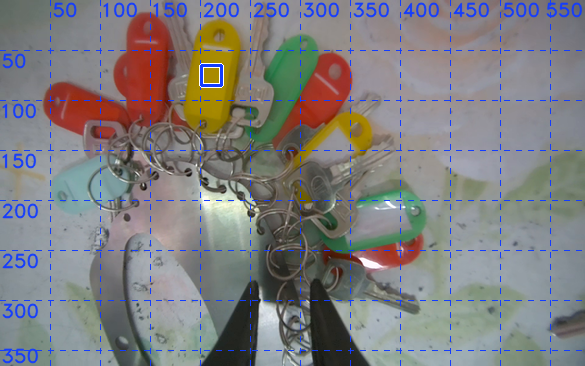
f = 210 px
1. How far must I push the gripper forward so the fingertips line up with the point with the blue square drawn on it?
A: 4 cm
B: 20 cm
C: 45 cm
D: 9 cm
A: 4 cm
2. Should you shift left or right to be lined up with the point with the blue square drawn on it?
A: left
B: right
A: left
